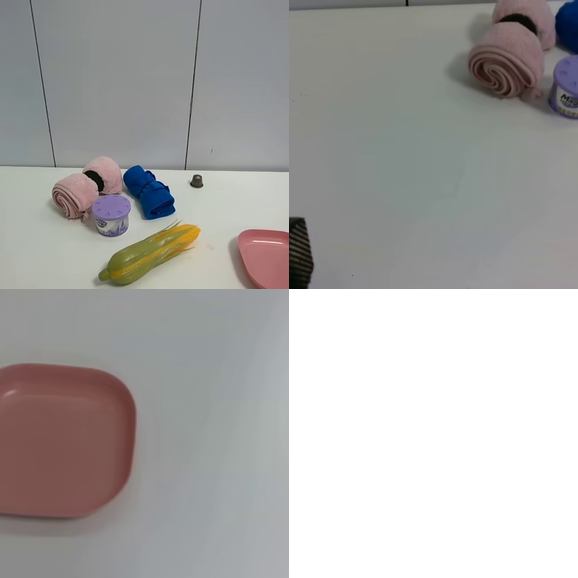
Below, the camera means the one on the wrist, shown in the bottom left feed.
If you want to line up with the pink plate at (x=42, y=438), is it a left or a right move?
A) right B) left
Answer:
B
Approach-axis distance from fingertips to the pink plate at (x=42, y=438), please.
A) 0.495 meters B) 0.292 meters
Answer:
B
